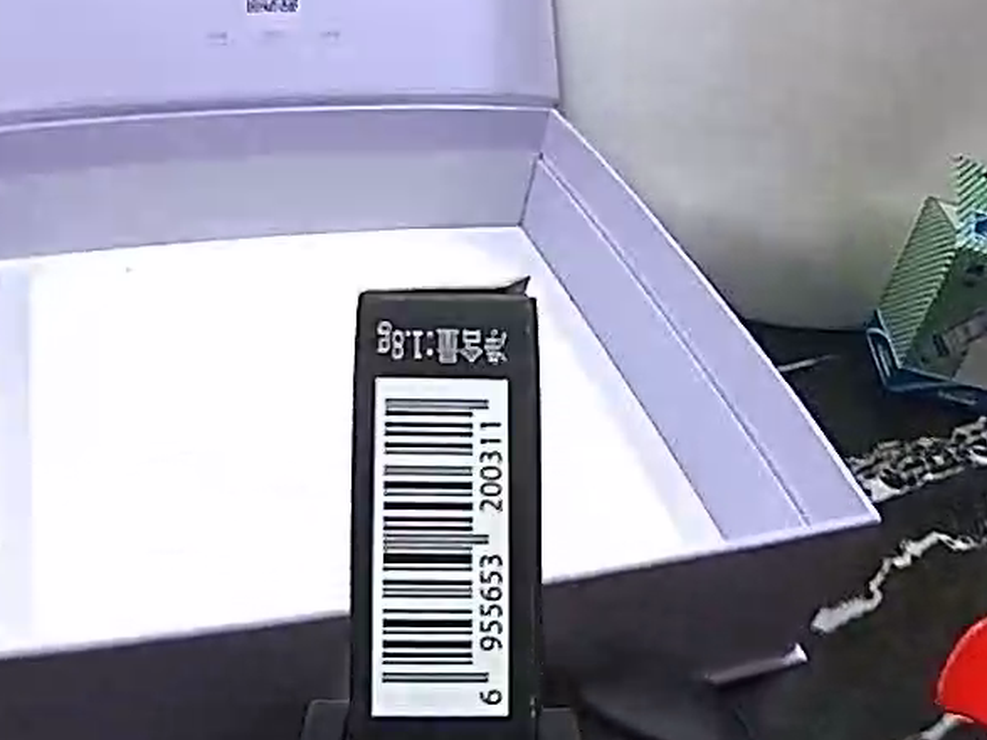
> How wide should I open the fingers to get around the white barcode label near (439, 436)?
I'd say 1.3 cm.
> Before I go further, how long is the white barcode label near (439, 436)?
Best guess, 3.2 cm.
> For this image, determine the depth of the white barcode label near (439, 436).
9.8 cm, roughly.
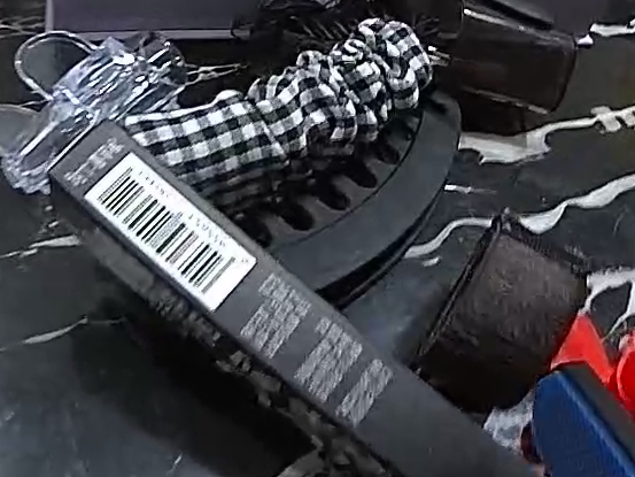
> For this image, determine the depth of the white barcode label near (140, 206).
13.2 cm, roughly.
